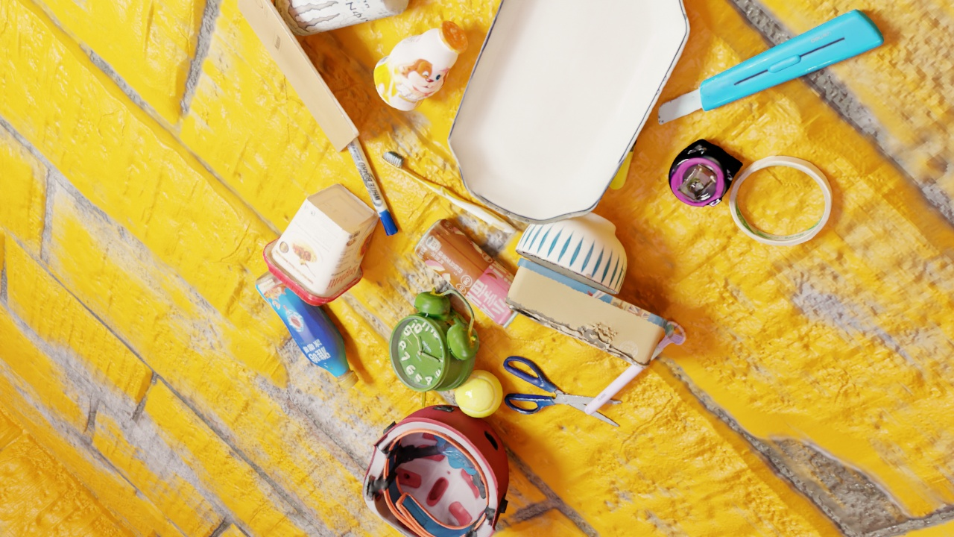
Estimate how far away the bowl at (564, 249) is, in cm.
71.3
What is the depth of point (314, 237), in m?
0.843
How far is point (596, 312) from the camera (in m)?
0.713
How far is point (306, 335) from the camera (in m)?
1.018
